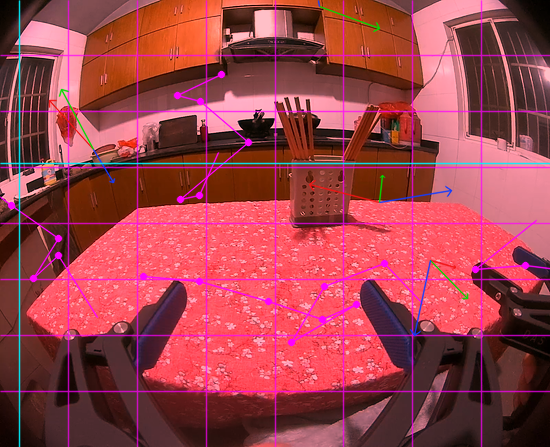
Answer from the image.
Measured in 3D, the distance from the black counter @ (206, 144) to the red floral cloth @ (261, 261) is 150 centimeters.
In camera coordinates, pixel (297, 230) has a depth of 44 centimeters.
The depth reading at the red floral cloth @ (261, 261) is 34 centimeters.
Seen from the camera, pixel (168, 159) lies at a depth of 144 centimeters.
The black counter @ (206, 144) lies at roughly 155 centimeters from the camera.
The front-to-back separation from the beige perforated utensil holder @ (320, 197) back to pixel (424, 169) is 120 centimeters.
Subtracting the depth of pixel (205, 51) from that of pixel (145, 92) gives 36 centimeters.
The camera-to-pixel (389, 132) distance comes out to 183 centimeters.
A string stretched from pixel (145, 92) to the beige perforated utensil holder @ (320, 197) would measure 233 centimeters.
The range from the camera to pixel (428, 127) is 160 centimeters.
